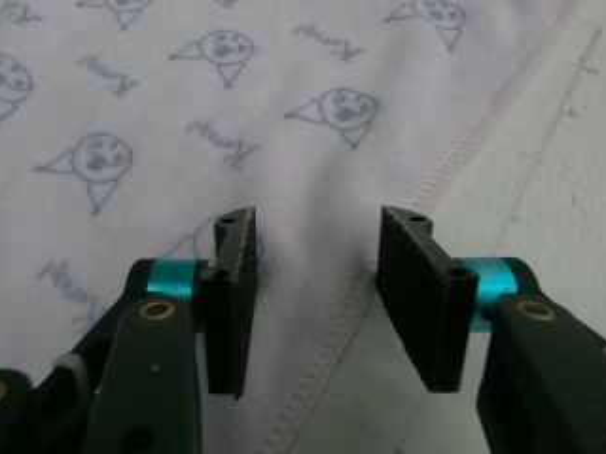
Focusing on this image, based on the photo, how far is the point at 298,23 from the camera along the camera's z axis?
0.157m

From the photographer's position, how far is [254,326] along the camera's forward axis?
105 millimetres

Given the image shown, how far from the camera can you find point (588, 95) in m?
0.144

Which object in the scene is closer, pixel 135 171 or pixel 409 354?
pixel 409 354

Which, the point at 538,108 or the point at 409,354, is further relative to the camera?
the point at 538,108

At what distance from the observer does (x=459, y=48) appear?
152mm

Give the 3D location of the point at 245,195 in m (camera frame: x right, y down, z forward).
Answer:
(-0.017, -0.009, 0.122)

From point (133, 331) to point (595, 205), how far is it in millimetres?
129

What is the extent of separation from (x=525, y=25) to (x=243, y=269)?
0.490ft

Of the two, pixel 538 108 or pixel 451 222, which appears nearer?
pixel 451 222

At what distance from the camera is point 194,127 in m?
0.133

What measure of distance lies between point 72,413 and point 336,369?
62 mm

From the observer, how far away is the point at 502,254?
11.6 cm

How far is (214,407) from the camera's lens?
0.096 m

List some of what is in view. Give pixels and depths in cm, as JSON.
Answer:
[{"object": "stitched hem", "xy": [444, 171], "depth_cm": 12.8}]

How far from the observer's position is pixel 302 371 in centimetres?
10.1

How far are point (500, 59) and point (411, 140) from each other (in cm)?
5.1

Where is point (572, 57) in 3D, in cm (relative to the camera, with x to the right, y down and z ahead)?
(9.6, -6.0, 15.2)
